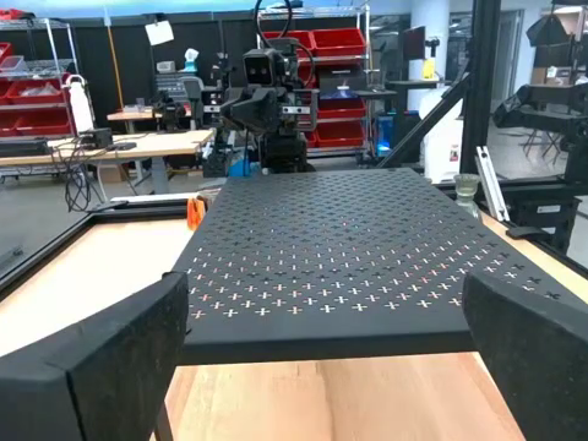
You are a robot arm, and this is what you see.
the depth at the point at <335, 39> in feet? Roughly is fine.
Approximately 13 feet
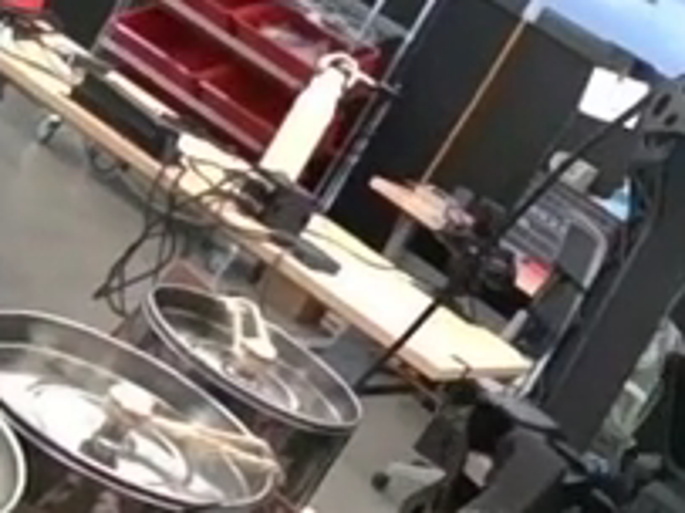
the depth at the point at <436, 123> in feet? Roughly is fine.
Approximately 15 feet
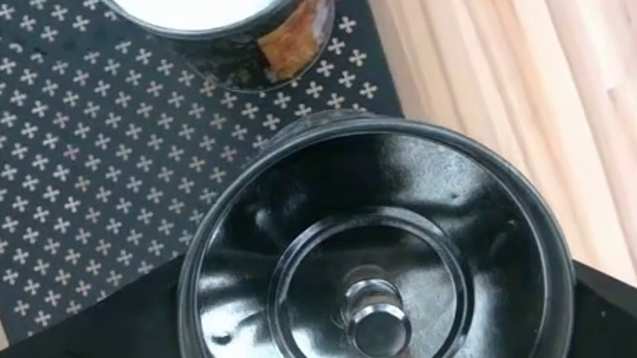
the depth at the point at <544, 86> in feet? Roughly is fine.
Approximately 1 foot
